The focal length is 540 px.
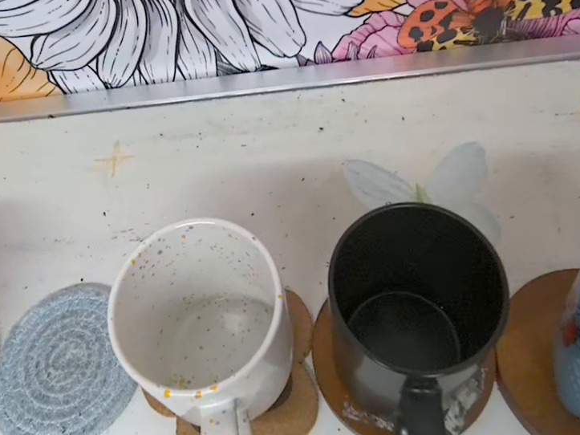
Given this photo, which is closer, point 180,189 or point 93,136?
point 180,189

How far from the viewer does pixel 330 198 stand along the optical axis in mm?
409

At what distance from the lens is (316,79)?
477 millimetres

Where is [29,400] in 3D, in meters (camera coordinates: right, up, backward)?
(-0.176, -0.115, -0.349)

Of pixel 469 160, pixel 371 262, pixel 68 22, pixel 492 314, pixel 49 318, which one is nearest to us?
pixel 492 314

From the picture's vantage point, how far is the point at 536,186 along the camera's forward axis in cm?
39.7

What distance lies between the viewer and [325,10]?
0.455 meters

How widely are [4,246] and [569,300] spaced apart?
0.392 meters

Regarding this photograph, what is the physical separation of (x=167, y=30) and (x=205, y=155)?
0.113m

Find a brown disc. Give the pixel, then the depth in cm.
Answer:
(321, 375), 33.5 cm

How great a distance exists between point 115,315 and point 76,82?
315 millimetres

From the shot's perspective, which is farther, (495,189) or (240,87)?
(240,87)

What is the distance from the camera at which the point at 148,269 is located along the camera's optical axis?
11.75 inches

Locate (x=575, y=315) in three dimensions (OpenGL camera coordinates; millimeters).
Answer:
(126, -41, -250)

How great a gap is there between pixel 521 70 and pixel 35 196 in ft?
1.342

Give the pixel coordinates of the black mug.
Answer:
(417, 316)

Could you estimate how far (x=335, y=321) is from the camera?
0.253 metres

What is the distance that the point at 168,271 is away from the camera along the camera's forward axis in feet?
1.024

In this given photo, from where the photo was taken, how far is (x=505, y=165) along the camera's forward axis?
40.7 centimetres

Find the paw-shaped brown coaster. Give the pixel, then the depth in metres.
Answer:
[283, 424], 0.328 metres
